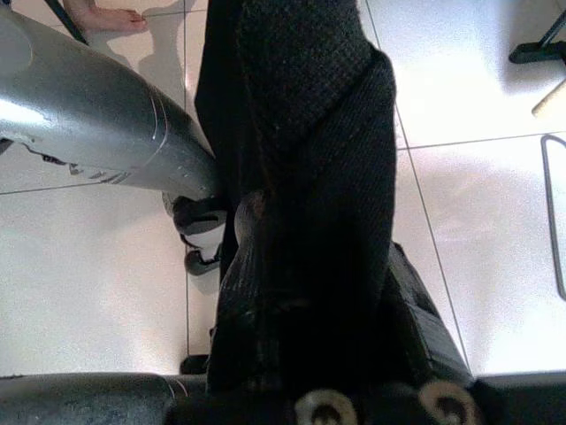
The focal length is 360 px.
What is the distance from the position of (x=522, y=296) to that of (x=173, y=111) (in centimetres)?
76.9

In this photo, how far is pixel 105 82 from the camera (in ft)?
0.847

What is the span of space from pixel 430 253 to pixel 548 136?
44.0cm

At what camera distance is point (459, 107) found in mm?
929

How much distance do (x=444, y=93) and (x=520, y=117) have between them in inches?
7.68

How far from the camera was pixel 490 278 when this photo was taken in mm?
748

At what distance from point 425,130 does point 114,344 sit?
881 millimetres

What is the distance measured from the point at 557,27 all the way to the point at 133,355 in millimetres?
1346

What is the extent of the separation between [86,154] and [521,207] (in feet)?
2.881

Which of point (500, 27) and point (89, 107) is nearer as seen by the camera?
point (89, 107)

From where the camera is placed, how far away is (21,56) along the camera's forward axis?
217 mm

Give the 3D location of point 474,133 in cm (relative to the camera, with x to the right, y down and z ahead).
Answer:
(48.5, -18.9, 89.2)

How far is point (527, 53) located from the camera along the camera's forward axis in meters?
0.956

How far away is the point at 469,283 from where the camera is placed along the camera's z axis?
29.49 inches

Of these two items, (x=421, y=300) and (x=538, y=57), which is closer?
(x=421, y=300)

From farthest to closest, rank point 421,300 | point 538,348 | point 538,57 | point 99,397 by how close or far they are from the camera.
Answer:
point 538,57
point 538,348
point 99,397
point 421,300

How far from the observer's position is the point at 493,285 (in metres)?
0.742

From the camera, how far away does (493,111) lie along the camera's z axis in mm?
913

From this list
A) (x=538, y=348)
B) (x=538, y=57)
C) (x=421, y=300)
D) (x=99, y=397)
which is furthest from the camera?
(x=538, y=57)

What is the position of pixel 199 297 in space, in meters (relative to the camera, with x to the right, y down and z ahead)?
(-0.177, 0.190, 0.746)

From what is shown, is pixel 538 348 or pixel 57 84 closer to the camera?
pixel 57 84

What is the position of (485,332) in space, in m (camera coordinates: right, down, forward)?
(0.409, 0.251, 0.708)

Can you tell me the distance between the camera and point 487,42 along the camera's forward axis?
3.335 feet
